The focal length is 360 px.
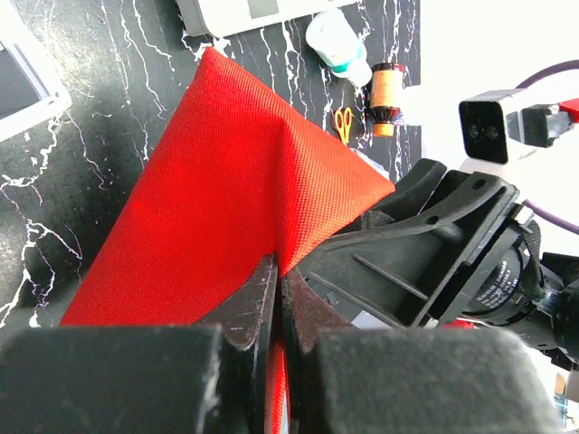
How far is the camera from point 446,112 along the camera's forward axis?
702 millimetres

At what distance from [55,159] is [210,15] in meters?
0.146

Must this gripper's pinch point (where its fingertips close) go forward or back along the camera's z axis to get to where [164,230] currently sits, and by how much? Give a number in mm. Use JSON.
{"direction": "forward", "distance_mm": 20}

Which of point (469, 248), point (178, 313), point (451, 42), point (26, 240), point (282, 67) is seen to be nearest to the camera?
point (178, 313)

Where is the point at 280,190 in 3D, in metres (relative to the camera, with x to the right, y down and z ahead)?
(-0.001, -0.012, 0.144)

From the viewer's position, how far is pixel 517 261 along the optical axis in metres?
0.216

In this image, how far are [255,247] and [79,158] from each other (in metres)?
0.155

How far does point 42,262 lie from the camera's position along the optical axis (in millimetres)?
223

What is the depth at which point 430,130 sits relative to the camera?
0.733 meters

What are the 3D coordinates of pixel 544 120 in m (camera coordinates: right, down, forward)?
(0.149, -0.056, 0.199)

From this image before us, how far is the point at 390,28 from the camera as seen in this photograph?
55.0 cm

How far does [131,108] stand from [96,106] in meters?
0.025

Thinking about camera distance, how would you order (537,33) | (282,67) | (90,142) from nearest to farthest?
(90,142), (282,67), (537,33)

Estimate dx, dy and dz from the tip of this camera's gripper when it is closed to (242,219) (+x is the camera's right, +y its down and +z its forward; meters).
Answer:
(-0.016, -0.019, 0.007)

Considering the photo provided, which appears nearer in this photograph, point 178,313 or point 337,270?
point 178,313

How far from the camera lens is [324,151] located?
153 mm

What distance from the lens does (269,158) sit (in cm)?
15.7

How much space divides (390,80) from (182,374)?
1.740ft

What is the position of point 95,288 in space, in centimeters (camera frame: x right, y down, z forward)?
(-9.7, 3.6, 18.1)

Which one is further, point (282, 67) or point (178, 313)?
point (282, 67)

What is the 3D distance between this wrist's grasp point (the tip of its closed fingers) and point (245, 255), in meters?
0.015

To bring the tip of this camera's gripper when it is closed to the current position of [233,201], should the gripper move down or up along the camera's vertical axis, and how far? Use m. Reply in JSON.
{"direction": "up", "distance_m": 0.027}

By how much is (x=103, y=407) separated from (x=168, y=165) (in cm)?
15.3

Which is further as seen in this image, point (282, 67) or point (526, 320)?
point (282, 67)

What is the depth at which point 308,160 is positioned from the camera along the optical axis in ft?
0.480

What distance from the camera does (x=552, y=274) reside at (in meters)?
0.238
